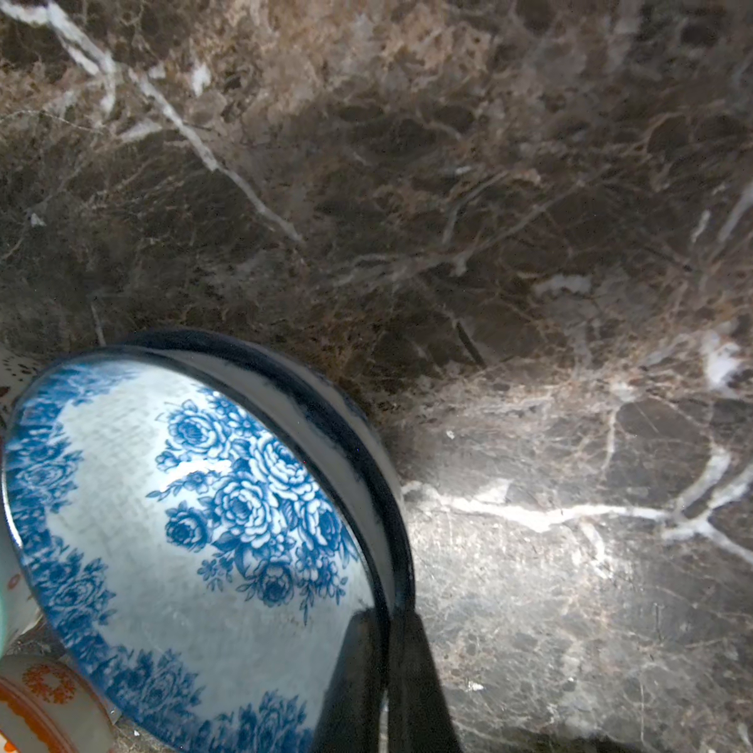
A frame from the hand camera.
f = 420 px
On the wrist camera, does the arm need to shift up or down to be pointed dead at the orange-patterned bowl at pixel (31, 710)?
down
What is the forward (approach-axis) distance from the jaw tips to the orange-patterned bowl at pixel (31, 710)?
5.2 cm
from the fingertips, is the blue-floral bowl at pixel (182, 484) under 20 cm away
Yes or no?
yes
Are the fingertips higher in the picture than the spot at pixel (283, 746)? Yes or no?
yes
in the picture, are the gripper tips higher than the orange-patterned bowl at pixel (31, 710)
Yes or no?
yes
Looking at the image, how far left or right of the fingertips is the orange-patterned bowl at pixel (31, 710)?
left 16.7 cm
